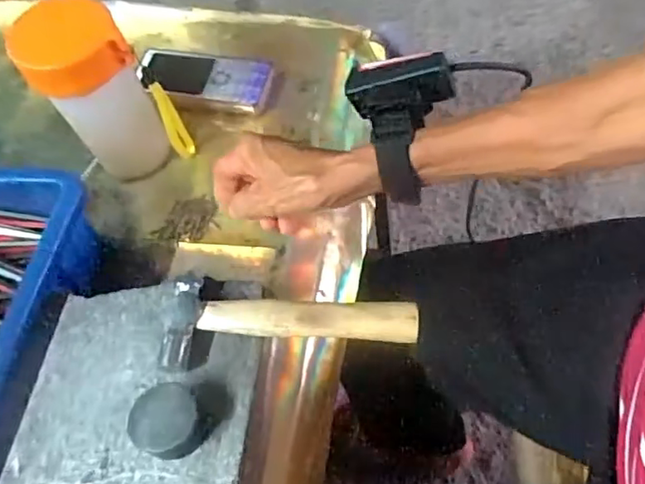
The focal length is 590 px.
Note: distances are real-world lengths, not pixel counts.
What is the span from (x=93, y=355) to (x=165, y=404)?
74 millimetres

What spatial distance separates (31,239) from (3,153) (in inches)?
5.42

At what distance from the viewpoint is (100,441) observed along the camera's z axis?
34.0 centimetres

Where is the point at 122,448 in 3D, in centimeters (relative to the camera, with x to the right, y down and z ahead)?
(-11.1, 11.6, 33.5)

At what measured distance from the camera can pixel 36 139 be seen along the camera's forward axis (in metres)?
0.54

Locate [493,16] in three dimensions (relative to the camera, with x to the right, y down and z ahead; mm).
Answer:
(367, -482, 1252)

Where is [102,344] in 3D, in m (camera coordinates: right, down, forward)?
(-0.135, 0.063, 0.371)

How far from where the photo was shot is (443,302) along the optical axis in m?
0.49

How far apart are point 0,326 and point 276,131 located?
0.26m

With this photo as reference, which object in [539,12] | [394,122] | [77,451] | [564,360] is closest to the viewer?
[77,451]

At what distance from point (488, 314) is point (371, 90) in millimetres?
213

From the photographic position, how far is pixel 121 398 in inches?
13.85

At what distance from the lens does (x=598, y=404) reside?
1.410 feet

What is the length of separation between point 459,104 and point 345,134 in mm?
740

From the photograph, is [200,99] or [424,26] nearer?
[200,99]

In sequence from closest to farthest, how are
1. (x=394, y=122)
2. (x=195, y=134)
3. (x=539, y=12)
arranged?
(x=394, y=122) → (x=195, y=134) → (x=539, y=12)

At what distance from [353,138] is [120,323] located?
247 mm

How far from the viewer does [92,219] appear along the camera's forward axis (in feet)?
1.59

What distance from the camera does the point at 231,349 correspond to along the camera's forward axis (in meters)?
0.36

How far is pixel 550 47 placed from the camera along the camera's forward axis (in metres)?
1.21

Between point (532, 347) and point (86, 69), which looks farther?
point (532, 347)

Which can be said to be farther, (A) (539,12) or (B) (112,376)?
(A) (539,12)

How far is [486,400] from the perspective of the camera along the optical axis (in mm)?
459
